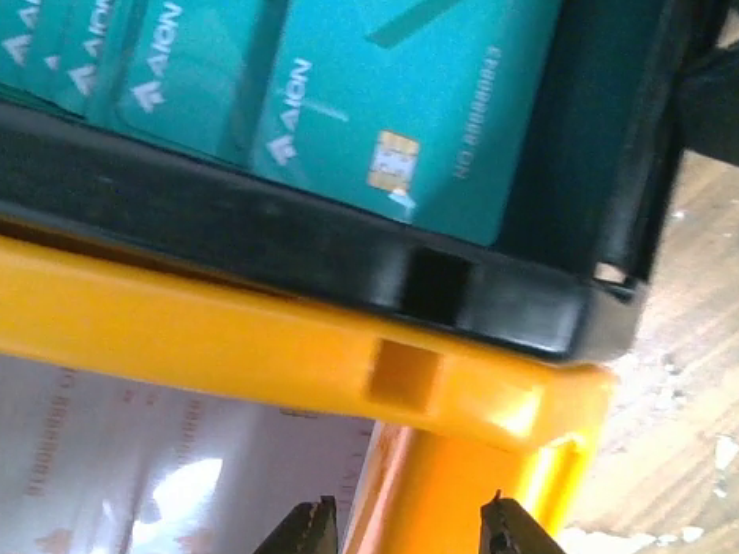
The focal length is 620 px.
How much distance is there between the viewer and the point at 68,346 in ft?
0.20

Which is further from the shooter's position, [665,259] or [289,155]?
[665,259]

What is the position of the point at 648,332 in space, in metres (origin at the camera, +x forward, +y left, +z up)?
(0.155, -0.072, -0.014)

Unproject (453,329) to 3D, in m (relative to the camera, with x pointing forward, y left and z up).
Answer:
(0.062, -0.009, -0.005)

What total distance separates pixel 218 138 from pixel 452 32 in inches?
1.93

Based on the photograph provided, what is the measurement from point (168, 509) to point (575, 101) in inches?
4.48

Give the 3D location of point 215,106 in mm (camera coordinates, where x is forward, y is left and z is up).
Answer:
(114, 27, 30)

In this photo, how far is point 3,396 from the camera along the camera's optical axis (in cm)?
11.9

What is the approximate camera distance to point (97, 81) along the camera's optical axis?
11.0 cm

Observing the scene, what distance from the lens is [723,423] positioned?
0.16 meters

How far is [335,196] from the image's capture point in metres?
0.12

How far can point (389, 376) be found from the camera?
0.07 meters

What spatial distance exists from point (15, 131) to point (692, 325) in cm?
15.5

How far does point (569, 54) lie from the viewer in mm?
124

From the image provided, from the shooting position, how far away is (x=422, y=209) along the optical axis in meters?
0.12

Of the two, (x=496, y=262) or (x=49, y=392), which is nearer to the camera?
(x=496, y=262)

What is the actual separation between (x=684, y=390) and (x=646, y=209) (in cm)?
7.8

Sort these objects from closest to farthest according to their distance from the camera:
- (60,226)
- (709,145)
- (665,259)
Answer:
(60,226), (709,145), (665,259)

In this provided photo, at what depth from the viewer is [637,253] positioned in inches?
4.04

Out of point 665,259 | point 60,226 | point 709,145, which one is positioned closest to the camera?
point 60,226

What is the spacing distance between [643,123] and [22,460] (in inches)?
5.08

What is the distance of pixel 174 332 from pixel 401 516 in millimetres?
73

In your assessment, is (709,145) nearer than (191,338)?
No
